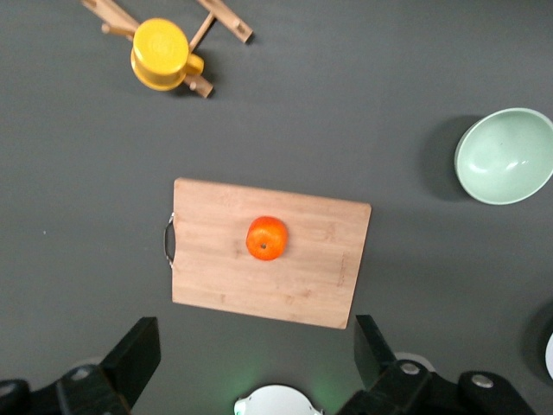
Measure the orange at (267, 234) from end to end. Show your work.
True size ≈ 6.8 cm
Endpoints: (261, 258), (272, 217)
Apparent size = √((272 - 261)² + (258 - 217)²) = 42 px
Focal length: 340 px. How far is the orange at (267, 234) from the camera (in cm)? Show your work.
Depth = focal length · true size / apparent size = 340 · 6.8 / 42 = 55.0 cm
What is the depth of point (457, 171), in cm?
48.9
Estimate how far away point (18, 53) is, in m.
0.54
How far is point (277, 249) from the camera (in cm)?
52.5
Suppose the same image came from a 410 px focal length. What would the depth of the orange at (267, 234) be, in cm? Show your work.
Depth = focal length · true size / apparent size = 410 · 6.8 / 42 = 66.4 cm
